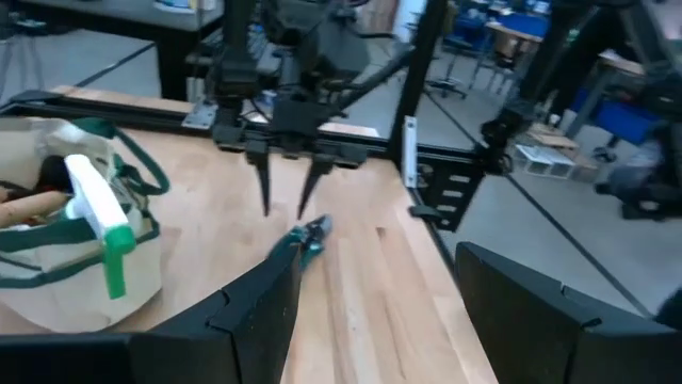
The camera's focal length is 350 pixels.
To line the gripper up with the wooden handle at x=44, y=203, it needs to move 26 cm left.
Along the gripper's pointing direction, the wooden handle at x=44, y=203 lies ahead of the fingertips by 17 cm.
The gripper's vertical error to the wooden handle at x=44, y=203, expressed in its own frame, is 5 cm down.
